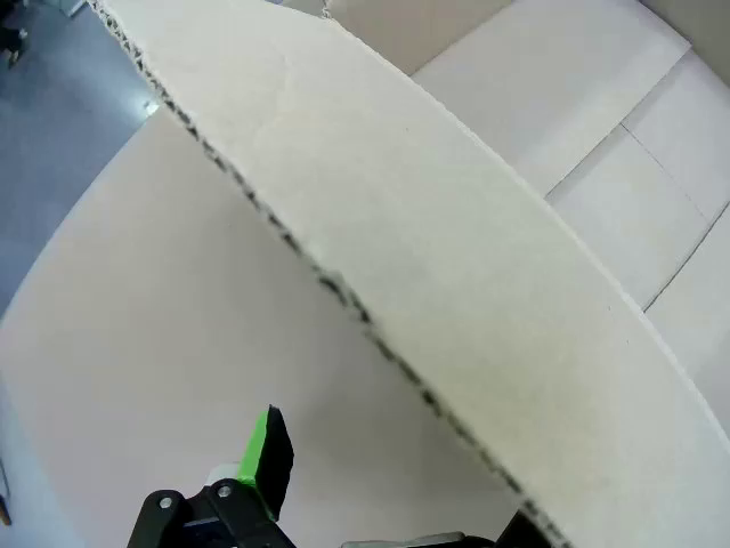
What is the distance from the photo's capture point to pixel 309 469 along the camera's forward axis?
0.816 feet

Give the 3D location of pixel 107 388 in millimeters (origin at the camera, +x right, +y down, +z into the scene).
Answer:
(-218, 80, 286)

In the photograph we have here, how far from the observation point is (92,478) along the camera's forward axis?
11.13 inches

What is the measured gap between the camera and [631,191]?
0.742 ft

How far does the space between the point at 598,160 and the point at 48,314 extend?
0.477m

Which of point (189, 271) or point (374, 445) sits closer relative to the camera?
point (374, 445)

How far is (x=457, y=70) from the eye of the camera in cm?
25.6

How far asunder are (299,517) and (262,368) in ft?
0.345

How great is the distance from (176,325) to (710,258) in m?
0.379

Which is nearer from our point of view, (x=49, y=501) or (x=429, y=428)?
(x=429, y=428)

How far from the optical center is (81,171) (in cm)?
136.8

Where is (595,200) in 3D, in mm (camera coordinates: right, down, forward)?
(142, -58, 231)

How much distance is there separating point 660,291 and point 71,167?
6.442 feet

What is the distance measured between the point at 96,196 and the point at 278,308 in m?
0.216

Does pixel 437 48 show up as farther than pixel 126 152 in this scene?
No

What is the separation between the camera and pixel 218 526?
0.272 feet

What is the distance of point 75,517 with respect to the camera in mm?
285

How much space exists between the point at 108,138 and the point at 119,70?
0.375 meters

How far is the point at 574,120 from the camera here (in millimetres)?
237

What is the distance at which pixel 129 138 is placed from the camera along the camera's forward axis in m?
0.306

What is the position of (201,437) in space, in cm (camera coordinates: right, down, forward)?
(-12.2, 10.4, 26.5)
